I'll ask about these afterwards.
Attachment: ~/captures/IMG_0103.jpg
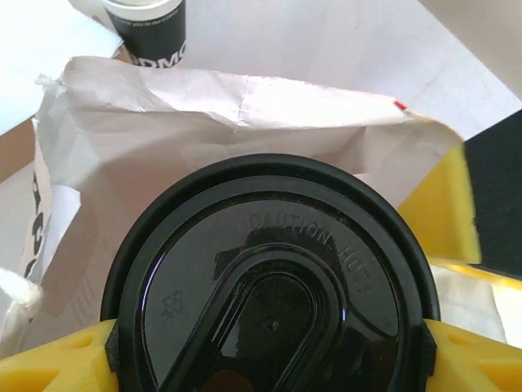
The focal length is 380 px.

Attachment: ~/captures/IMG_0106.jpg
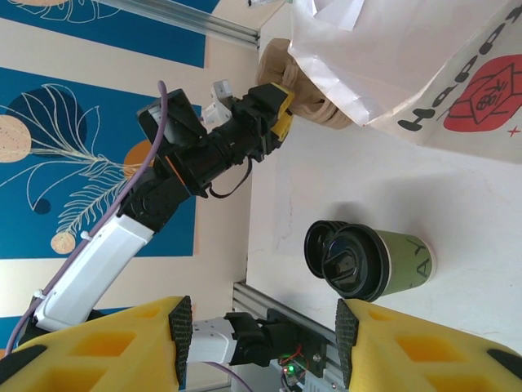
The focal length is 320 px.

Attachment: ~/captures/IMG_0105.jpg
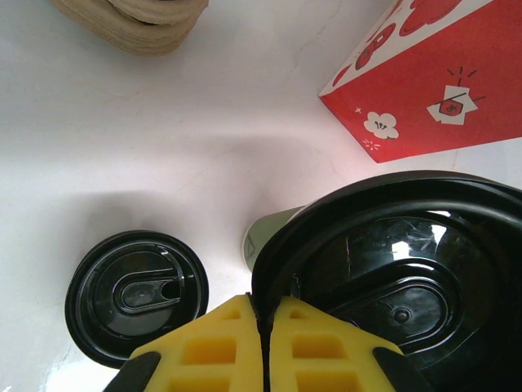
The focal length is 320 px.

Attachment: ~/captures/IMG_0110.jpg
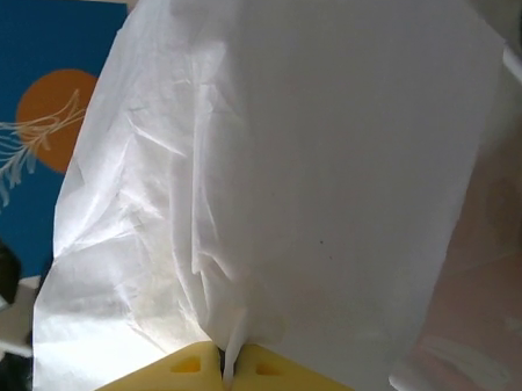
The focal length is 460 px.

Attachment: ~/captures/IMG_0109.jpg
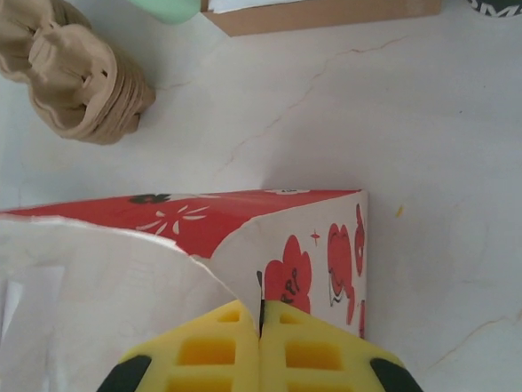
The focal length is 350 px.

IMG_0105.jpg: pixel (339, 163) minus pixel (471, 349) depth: 9.8 in
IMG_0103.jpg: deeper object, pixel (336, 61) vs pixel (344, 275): pixel (336, 61)
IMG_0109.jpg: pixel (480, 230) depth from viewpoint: 11.1 in
